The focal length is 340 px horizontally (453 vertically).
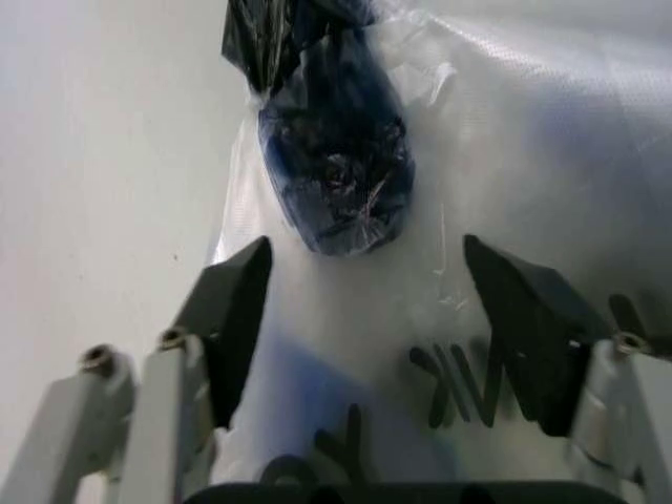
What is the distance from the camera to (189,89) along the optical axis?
0.195 metres

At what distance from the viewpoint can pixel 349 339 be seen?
0.511ft

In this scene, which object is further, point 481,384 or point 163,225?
point 163,225

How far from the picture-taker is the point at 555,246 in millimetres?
120

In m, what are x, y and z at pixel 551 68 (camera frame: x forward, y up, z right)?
(0.124, 0.052, 0.080)

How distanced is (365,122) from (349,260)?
4.9 cm

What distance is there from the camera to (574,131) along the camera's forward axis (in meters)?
0.115

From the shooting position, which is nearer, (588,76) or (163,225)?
(588,76)

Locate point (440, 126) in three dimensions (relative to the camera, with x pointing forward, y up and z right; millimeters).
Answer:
(134, 38, 42)

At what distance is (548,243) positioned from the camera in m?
0.121

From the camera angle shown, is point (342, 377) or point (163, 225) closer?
point (342, 377)

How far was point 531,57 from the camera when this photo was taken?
0.420 feet

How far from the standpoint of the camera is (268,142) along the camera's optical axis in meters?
0.142

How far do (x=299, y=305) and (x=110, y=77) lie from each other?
0.171 metres

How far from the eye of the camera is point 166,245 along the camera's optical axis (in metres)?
0.219

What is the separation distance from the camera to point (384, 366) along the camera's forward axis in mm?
157

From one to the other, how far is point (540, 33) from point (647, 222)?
65 millimetres

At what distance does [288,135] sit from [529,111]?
0.295 ft

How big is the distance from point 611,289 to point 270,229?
14.8 centimetres

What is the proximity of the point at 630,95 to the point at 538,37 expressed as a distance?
0.036 meters

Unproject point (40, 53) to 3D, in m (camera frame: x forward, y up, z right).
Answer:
(0.230, 0.105, -0.201)

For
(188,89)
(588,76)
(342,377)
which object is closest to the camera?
(588,76)

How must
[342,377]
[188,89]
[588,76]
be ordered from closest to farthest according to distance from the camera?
[588,76], [342,377], [188,89]
